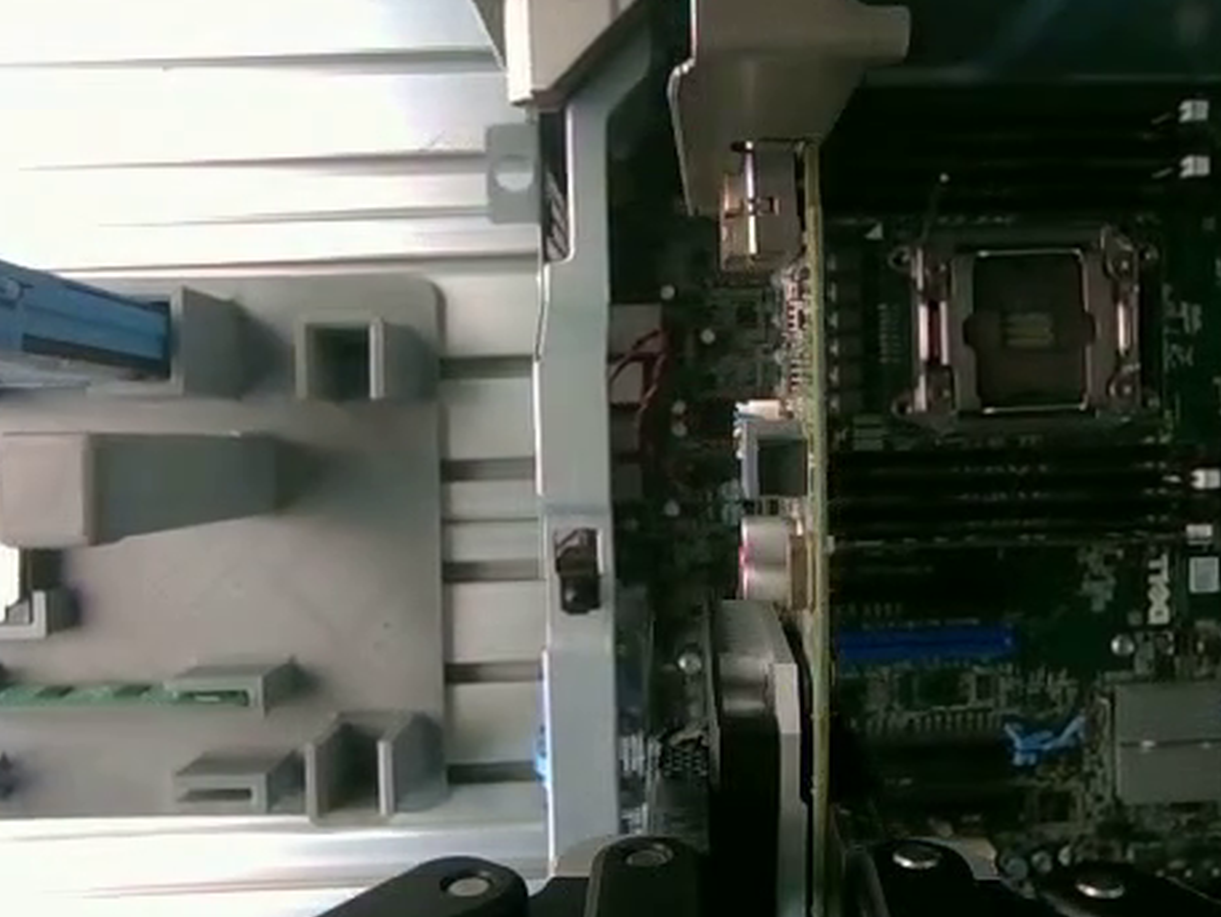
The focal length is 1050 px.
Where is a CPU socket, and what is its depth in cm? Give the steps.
Pixel: (1027, 315)
Opposite edges: (916, 325), (1138, 321)
Size in the image = √((1138 - 916)² + (325 - 321)²) = 222 px
True size ≈ 8.4 cm
Distance from the camera = focal length · true size / size in the image = 1050 · 8.4 / 222 = 39.7 cm
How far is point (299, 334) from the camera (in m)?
0.364
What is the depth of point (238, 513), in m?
0.372
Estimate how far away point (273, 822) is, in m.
0.409
